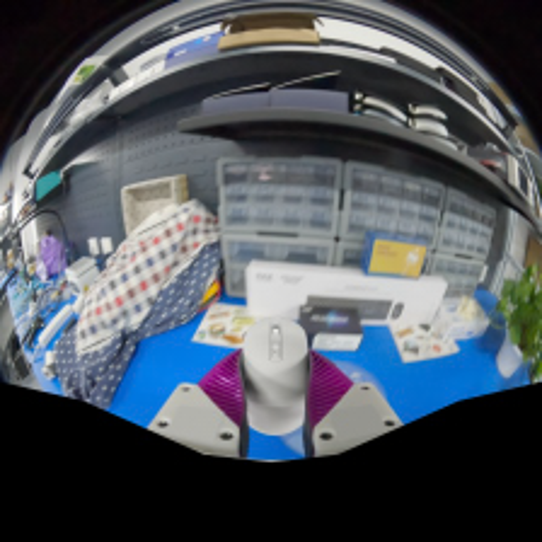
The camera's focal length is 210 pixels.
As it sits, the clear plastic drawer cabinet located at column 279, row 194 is 0.373 m tall.
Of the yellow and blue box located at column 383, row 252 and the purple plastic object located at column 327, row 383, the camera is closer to the purple plastic object.
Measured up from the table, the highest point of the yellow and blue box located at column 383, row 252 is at 0.231 m.
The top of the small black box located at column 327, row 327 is 0.055 m above the table.
